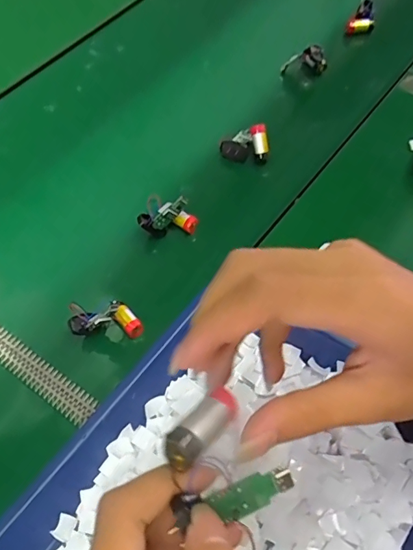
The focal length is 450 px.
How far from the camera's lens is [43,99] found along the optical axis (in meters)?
0.59

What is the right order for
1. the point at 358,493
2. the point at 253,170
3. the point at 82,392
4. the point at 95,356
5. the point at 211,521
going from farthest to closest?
the point at 253,170, the point at 95,356, the point at 82,392, the point at 358,493, the point at 211,521

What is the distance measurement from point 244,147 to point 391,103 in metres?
0.20

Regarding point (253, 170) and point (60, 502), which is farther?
point (253, 170)

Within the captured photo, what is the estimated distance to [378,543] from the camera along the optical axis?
0.942ft

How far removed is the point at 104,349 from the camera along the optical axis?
1.395 ft

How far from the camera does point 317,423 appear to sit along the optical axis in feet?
0.56

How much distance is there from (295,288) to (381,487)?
0.723ft

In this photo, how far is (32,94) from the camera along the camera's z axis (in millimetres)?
586

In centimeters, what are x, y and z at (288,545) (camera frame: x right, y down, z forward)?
(5.7, 18.7, 29.3)

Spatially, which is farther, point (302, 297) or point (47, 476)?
point (47, 476)

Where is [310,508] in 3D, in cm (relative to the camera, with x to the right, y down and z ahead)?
(7.4, 16.5, 30.5)

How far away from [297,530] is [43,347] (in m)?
0.27

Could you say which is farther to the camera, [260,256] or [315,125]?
[315,125]

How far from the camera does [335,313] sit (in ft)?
0.52

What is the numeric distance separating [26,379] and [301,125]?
1.541 ft

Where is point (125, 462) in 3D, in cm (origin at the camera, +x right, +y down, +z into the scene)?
(-6.2, 14.4, 33.1)

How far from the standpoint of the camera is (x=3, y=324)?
42.0 cm

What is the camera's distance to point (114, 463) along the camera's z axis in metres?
0.33

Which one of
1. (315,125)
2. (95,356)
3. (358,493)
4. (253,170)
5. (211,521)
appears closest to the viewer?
(211,521)

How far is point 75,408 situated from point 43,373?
46mm

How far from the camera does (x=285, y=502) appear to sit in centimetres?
30.6

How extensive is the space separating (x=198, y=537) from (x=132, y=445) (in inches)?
7.95
